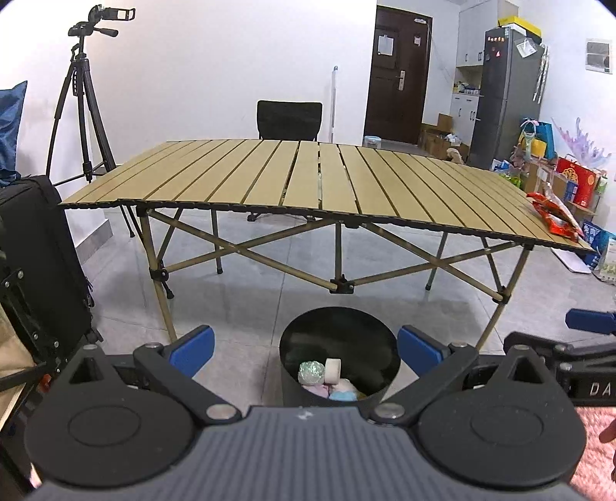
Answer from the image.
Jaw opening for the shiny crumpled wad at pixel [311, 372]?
6 centimeters.
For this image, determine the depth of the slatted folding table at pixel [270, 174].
54 centimeters.
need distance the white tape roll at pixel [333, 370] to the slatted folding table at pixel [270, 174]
44 centimeters.
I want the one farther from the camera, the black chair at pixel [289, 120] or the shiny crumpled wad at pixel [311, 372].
The black chair.
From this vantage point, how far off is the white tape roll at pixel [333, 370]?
61 centimeters.
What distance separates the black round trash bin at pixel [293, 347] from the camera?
56 centimeters.
